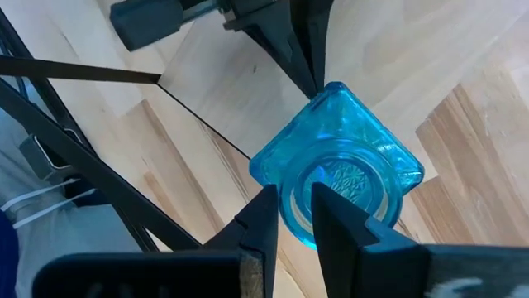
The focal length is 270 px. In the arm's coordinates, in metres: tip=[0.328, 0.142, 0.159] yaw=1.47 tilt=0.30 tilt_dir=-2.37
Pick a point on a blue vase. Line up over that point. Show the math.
Blue vase: pixel (340, 164)
Spot straight below the gripper: (319, 140)
Gap right in the picture: about 0.017 m
Gap up in the picture: about 0.008 m (measured in the arm's xy plane; from this camera angle, the point appears below the landing spot)
Picture right, in the arm's axes = (cos(yaw), sin(yaw)) = (cos(1.47), sin(1.47)) = (0.101, 0.995)
Picture up, in the arm's axes = (-sin(yaw), cos(yaw)) = (-0.995, 0.101)
Move = gap right * picture right + gap up * picture up = 0.017 * (0.101, 0.995) + 0.008 * (-0.995, 0.101) = (-0.006, 0.018) m
Goal = tip + move = (0.328, 0.142) + (-0.006, 0.018) = (0.322, 0.160) m
Distance to move = sqrt((-0.006)^2 + 0.018^2) = 0.019 m
Lined up to begin with (within 0.02 m)? 0.019 < 0.02, so yes
